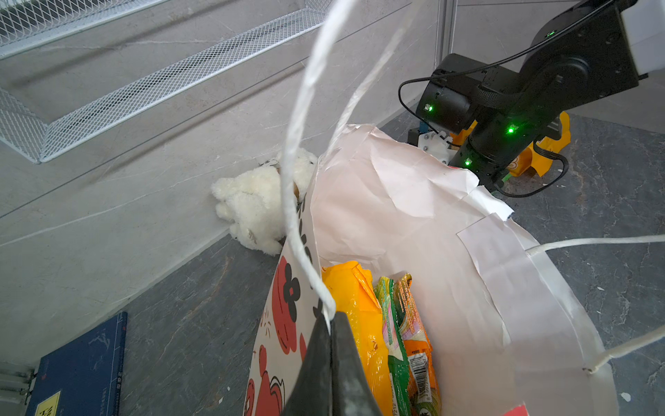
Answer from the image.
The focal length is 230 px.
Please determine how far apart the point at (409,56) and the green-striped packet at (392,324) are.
Roughly 66.0cm in a straight line.
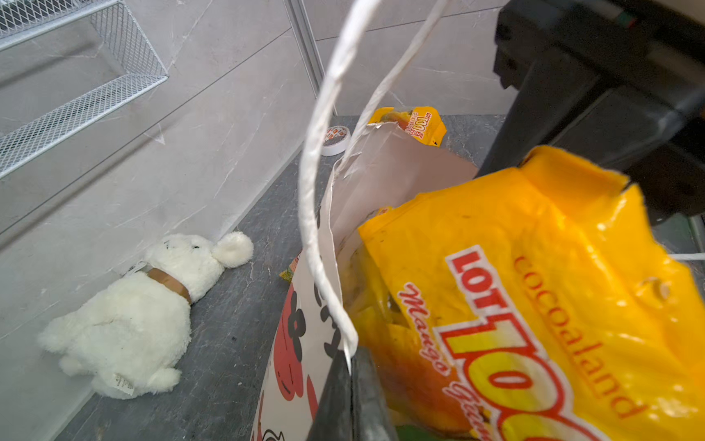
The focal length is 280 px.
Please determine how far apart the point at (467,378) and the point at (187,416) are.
Roughly 41.3cm in a straight line.
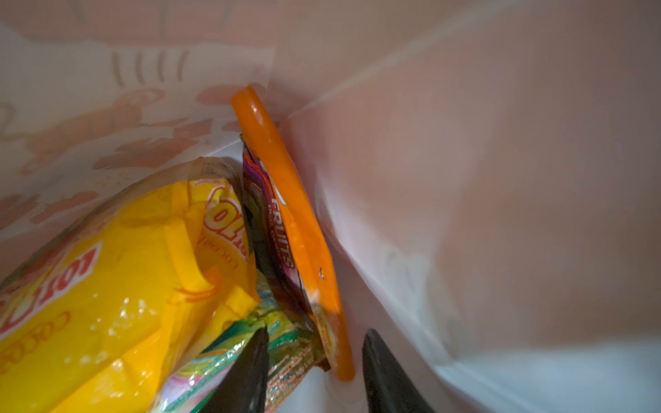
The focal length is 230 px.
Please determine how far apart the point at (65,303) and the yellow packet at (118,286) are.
Roughly 1.6cm in a straight line.
